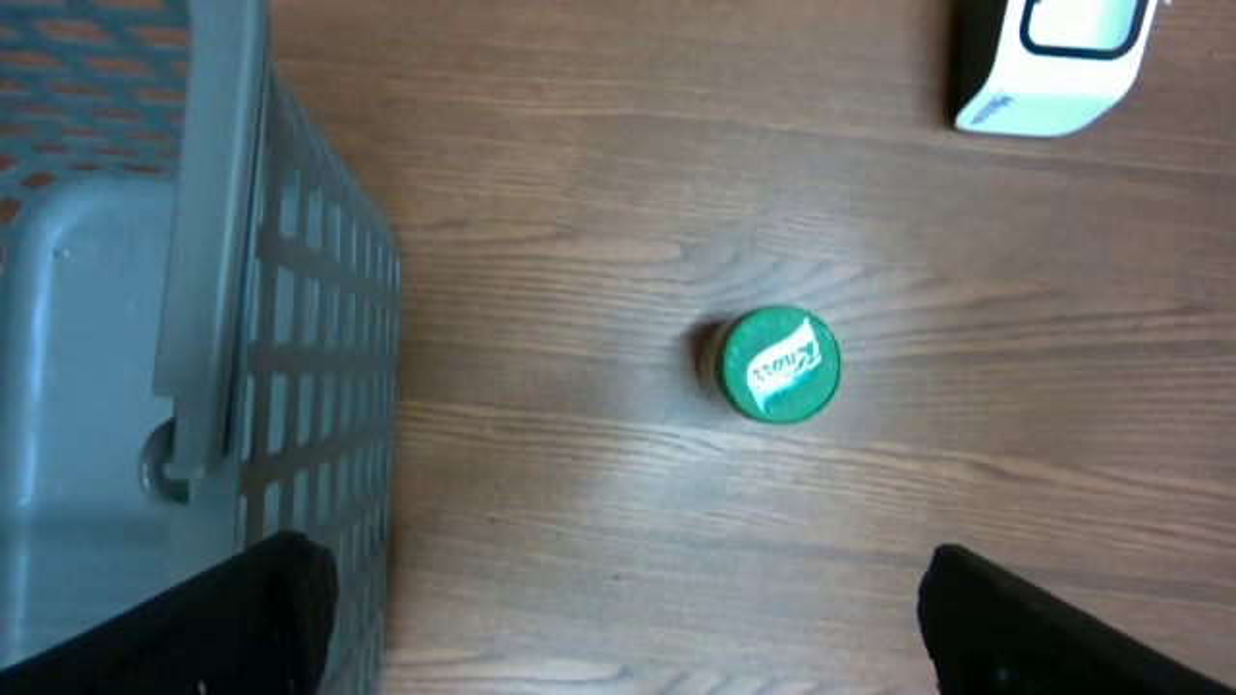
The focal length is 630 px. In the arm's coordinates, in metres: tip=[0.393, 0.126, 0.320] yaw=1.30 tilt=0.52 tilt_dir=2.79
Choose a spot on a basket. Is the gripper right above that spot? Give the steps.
Basket: at (199, 259)
Spot straight below the gripper: (597, 429)
Gap right in the picture ≈ -0.097 m
Gap up in the picture ≈ 0.058 m
Picture right, in the arm's axes = (cos(yaw), sin(yaw)) = (cos(1.30), sin(1.30)) = (0.267, 0.964)
Picture up, in the arm's axes = (-sin(yaw), cos(yaw)) = (-0.964, 0.267)
Move = gap right × picture right + gap up × picture up = -0.097 × (0.267, 0.964) + 0.058 × (-0.964, 0.267) = (-0.082, -0.078) m
New position = tip + move = (0.393, 0.126) + (-0.082, -0.078) = (0.311, 0.048) m
Distance to move = √((-0.082)² + (-0.078)²) = 0.113 m
Lined up (within 0.02 m)? 0.113 ≥ 0.02, so no
